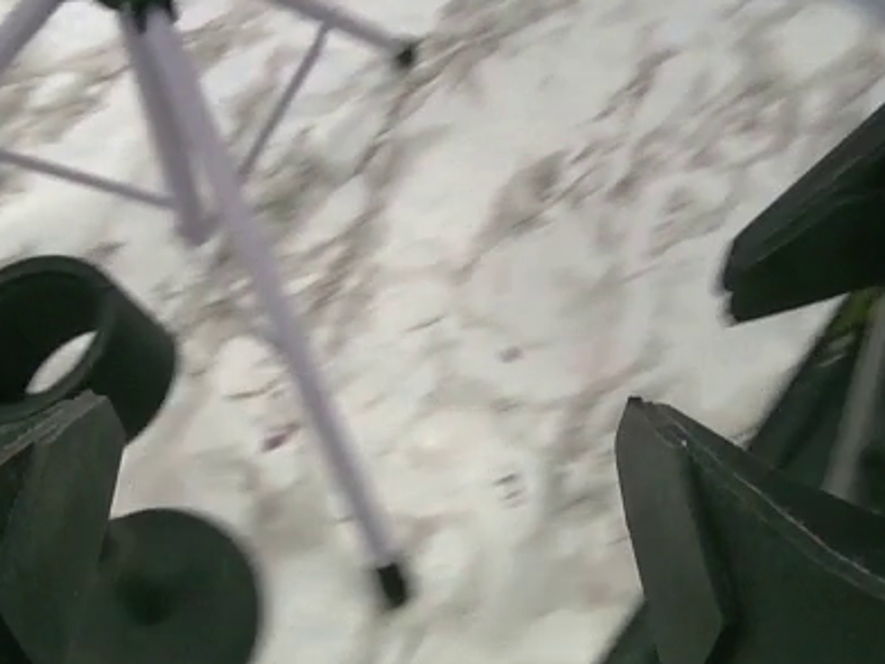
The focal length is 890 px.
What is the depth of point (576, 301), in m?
0.564
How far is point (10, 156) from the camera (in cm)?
47.2
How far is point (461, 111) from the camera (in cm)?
64.0
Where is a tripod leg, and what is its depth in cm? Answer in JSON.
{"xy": [177, 73], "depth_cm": 36.3}
